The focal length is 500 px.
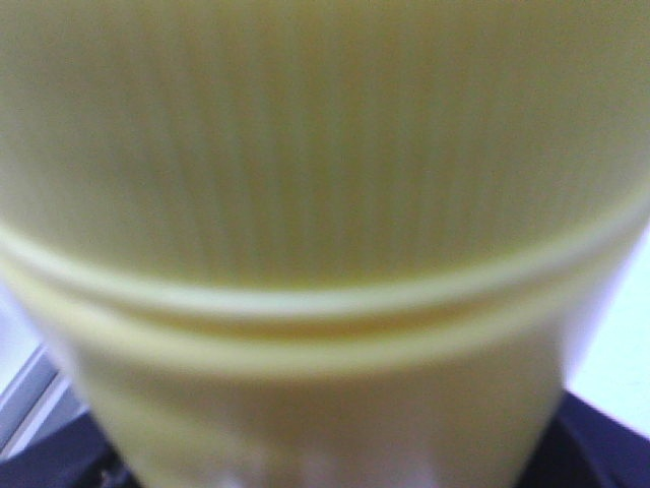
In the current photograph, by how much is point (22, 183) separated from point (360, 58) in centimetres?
8.2

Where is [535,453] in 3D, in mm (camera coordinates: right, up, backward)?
(28, -29, -67)

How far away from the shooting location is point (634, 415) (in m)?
0.213

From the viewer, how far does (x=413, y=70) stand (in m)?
0.097

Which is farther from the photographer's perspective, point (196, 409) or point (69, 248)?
point (69, 248)

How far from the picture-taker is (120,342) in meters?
0.111

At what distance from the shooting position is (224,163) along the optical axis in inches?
4.16

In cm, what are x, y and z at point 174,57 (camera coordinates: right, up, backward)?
(-2.7, 3.2, -9.1)

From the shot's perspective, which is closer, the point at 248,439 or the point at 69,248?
the point at 248,439

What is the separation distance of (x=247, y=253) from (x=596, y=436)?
76mm

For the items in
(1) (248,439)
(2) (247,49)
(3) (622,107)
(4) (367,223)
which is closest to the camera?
(1) (248,439)

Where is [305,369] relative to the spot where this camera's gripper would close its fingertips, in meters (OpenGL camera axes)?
(-0.006, 0.007, 0.026)

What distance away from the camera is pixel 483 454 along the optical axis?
0.066m

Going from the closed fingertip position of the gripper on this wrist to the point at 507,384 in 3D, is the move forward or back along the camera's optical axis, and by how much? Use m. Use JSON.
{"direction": "back", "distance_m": 0.028}

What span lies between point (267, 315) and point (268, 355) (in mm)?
20

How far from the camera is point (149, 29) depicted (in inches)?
3.47

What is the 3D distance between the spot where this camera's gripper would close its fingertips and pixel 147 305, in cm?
4.6

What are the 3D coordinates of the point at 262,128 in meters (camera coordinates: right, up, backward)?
(-0.012, 0.021, -0.100)

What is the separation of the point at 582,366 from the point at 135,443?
0.216 meters

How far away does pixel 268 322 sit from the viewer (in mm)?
112

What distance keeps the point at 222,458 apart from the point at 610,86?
122mm

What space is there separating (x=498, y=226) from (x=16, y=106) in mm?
122

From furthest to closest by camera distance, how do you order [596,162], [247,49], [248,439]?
[596,162], [247,49], [248,439]

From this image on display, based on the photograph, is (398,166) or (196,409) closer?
(196,409)

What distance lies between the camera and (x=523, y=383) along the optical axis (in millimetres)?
82

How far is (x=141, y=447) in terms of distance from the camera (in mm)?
69

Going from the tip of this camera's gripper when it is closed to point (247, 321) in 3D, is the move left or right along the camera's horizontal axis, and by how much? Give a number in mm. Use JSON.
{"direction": "left", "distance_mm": 20}
